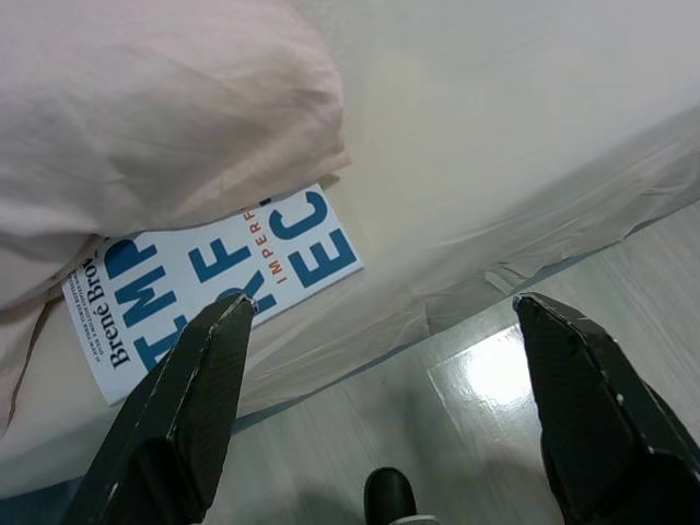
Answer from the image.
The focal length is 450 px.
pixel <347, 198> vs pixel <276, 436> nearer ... pixel <347, 198>
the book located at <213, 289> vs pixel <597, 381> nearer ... pixel <597, 381>
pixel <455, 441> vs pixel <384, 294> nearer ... pixel <384, 294>
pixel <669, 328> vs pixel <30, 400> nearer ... pixel <30, 400>
